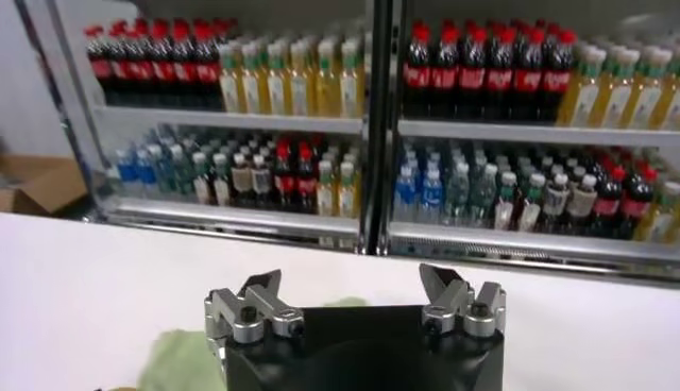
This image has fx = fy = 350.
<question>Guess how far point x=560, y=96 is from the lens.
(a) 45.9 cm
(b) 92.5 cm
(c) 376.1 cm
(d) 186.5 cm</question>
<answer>(b)</answer>
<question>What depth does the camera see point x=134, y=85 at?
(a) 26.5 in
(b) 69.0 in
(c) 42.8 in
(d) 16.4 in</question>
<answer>(c)</answer>
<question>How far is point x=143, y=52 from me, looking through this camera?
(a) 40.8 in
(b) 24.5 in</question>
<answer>(a)</answer>
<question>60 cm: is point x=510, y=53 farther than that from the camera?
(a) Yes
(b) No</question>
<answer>(a)</answer>
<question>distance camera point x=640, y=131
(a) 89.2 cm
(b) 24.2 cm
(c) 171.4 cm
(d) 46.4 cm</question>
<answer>(a)</answer>
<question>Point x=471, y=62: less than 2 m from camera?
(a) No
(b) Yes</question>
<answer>(b)</answer>
